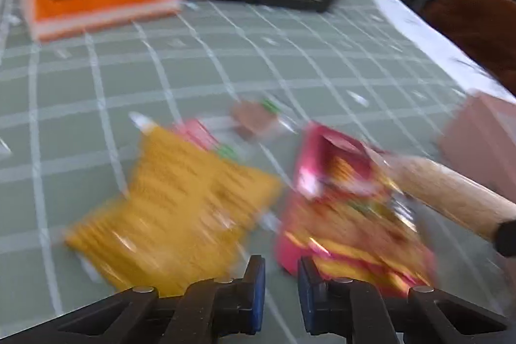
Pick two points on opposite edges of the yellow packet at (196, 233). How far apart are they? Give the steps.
Real size ≈ 6.5 cm
Endpoints: (126, 190), (238, 259)
Size in pixels = √((238 - 126)² + (259 - 190)²) = 132 px
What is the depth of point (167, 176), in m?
0.179
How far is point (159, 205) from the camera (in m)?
0.165
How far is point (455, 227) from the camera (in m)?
0.258
